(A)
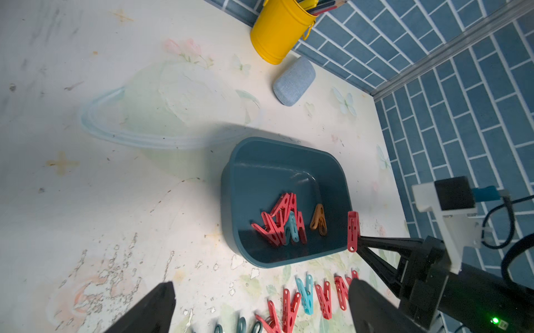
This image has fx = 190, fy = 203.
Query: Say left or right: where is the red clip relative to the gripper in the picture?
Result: Right
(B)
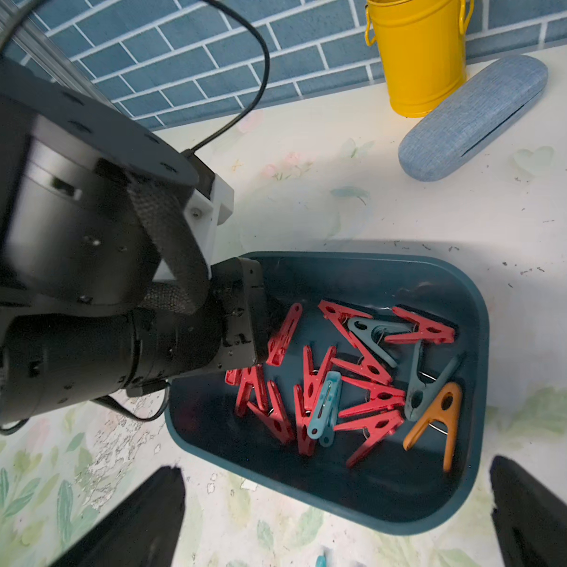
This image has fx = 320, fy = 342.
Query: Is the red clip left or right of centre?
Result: Right
